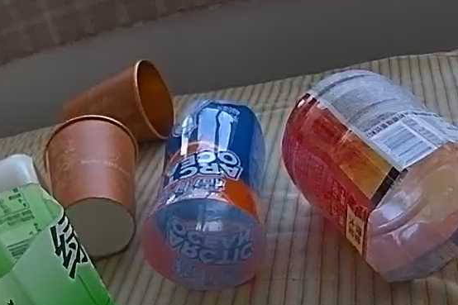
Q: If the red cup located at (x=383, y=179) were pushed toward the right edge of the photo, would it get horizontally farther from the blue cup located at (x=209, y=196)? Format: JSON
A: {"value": "yes"}
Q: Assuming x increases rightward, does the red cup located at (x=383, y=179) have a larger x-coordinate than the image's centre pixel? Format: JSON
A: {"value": "yes"}
